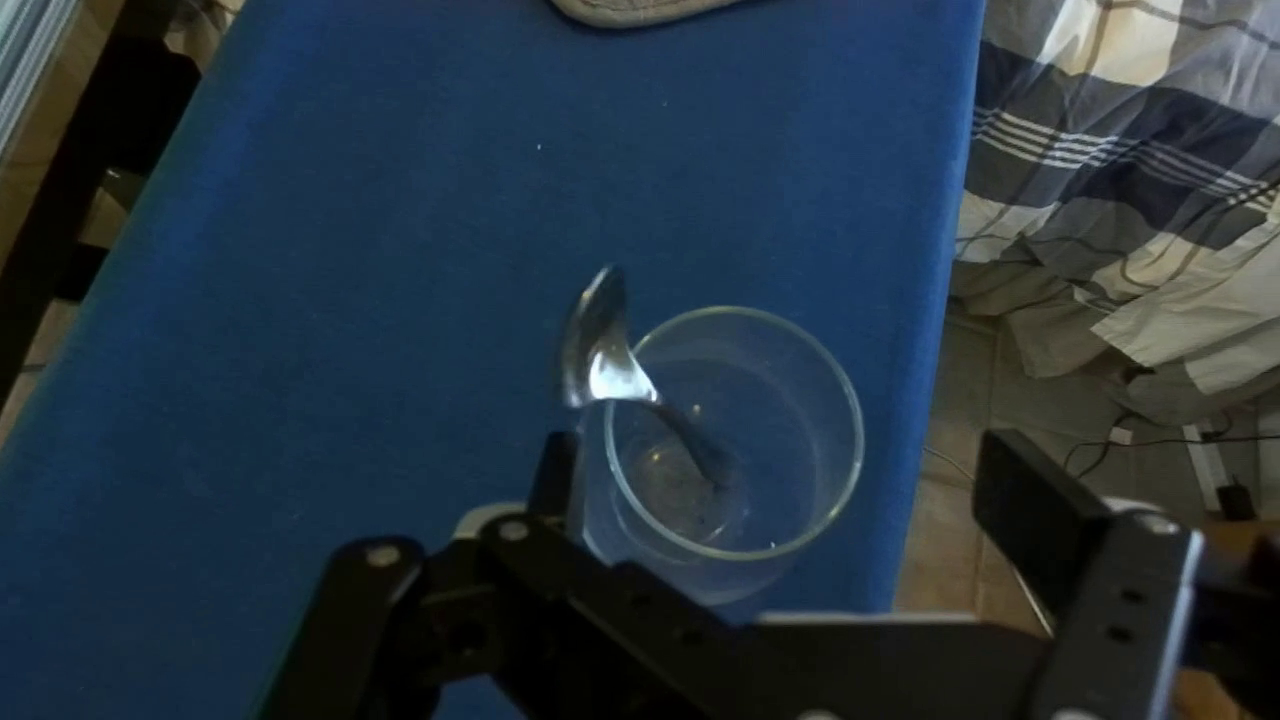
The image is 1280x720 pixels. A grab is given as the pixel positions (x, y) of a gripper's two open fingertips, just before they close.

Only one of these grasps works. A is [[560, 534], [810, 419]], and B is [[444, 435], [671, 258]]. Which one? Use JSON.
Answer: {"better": "B", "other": "misses"}

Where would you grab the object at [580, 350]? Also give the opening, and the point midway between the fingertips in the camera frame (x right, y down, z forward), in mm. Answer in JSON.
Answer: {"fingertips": [[514, 343], [682, 410]], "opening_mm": 45, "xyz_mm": [-12, 3, 183]}

